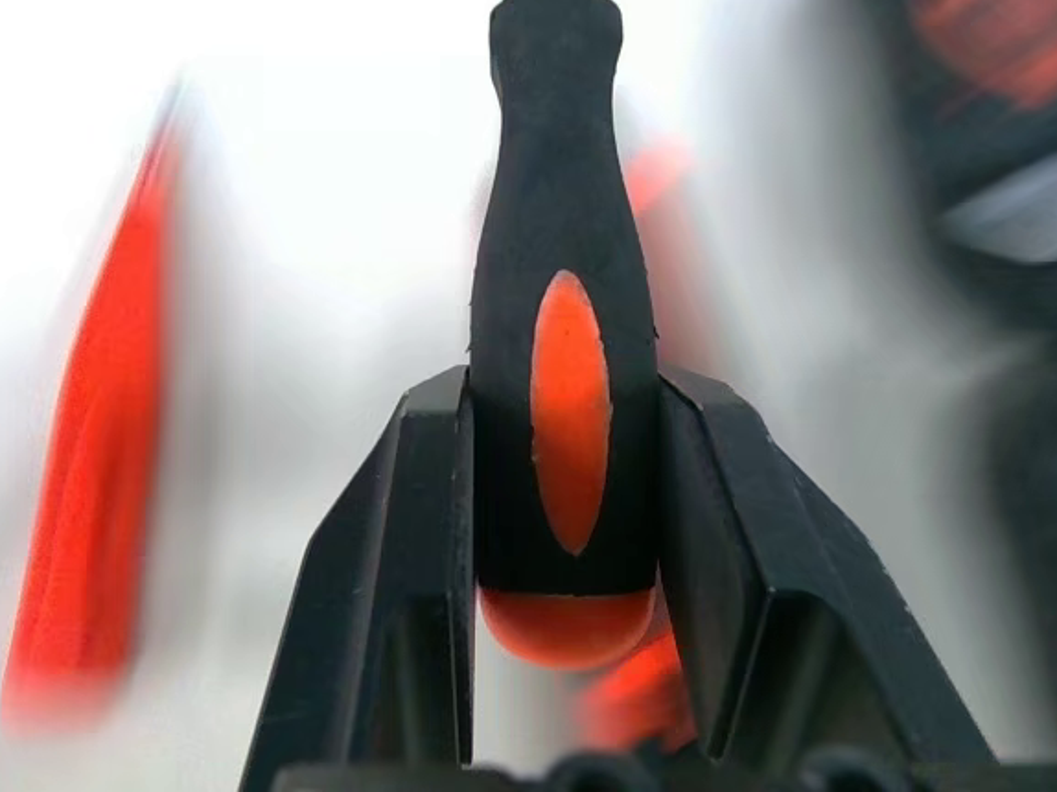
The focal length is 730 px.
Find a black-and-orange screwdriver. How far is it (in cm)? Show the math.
Pixel: (562, 326)
Opposite edges: (474, 288), (647, 288)
Size in pixels = 647 - 474 = 173 px
True size ≈ 2.0 cm
Depth = focal length * true size / size in pixels = 730 * 2.0 / 173 = 8.4 cm
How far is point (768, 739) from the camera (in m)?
0.06
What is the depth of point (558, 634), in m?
0.08
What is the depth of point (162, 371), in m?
0.15
